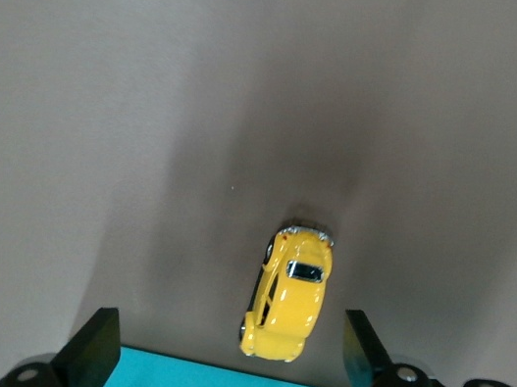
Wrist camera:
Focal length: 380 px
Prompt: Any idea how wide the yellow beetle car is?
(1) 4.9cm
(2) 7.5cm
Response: 1

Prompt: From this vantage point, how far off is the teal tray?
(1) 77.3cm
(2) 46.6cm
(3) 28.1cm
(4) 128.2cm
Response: 3

